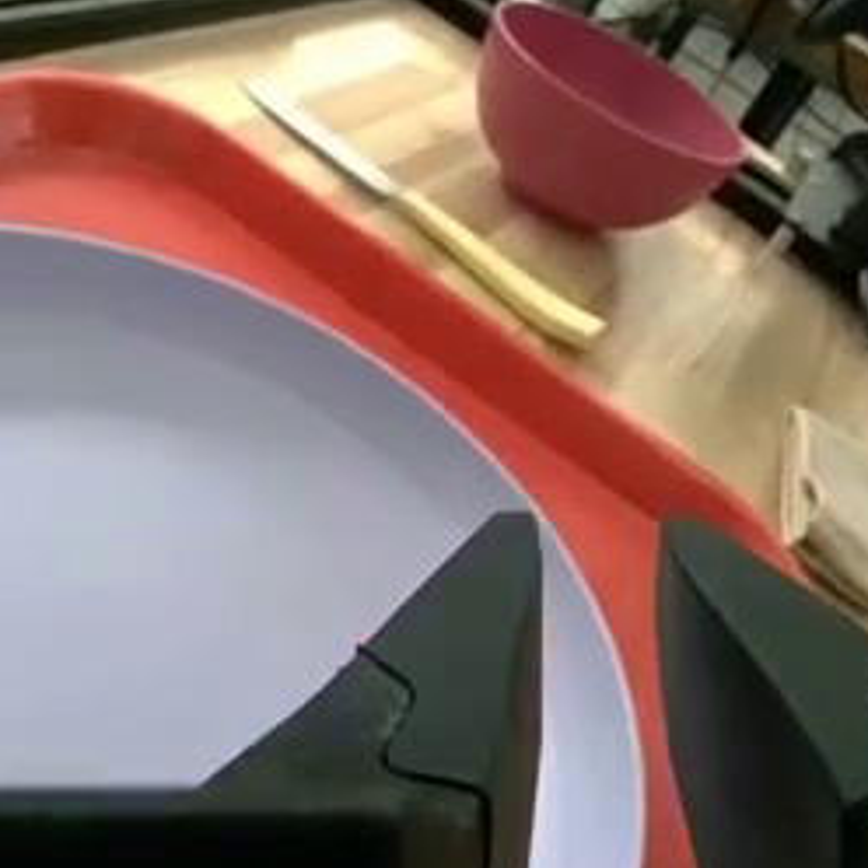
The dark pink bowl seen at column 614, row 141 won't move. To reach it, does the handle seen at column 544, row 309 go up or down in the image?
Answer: up
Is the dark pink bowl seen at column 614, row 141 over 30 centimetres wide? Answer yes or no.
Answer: No
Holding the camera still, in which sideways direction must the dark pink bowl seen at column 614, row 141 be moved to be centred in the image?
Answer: left
